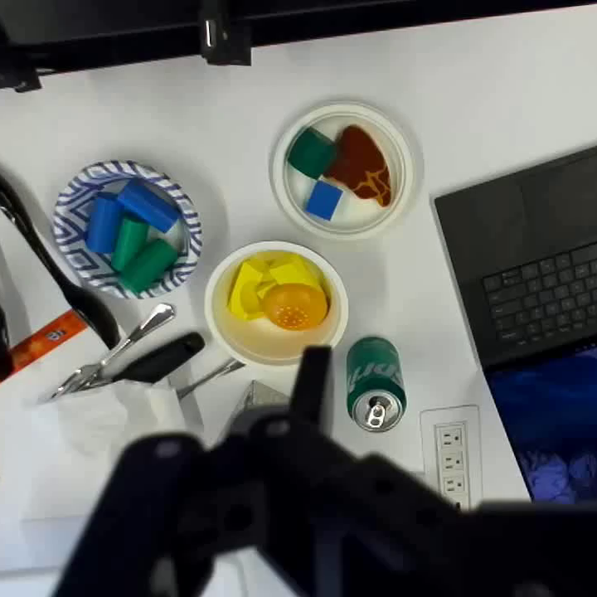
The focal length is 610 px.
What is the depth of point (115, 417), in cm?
75.5
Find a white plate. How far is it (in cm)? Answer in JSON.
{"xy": [360, 220], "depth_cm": 69.8}
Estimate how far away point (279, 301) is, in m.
0.666
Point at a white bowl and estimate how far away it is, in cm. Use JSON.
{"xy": [220, 319], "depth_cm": 66.4}
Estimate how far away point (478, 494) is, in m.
0.857
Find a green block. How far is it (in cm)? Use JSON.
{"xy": [311, 152], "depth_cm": 64.2}
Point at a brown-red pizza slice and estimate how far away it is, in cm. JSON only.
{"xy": [360, 161], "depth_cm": 66.6}
